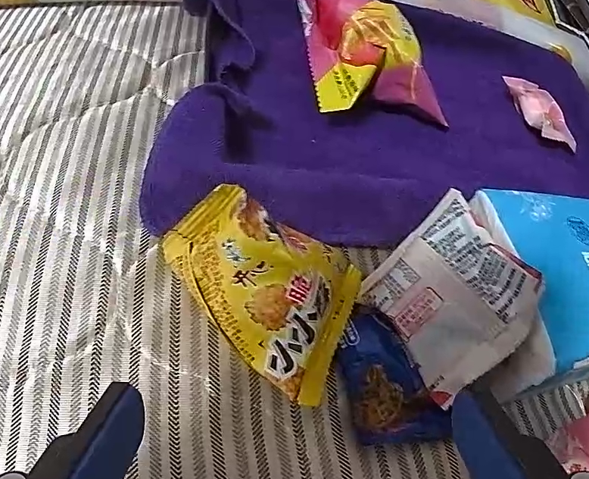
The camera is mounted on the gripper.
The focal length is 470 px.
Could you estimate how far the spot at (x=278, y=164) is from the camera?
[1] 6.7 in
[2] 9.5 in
2
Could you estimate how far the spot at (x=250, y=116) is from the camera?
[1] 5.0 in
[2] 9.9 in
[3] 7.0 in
2
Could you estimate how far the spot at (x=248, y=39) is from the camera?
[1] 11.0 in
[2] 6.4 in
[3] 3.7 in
1
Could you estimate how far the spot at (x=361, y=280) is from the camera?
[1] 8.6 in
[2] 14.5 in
1
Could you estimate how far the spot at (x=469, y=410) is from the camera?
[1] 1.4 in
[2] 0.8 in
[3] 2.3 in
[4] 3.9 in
4
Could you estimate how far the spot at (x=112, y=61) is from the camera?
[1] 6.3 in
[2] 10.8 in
2
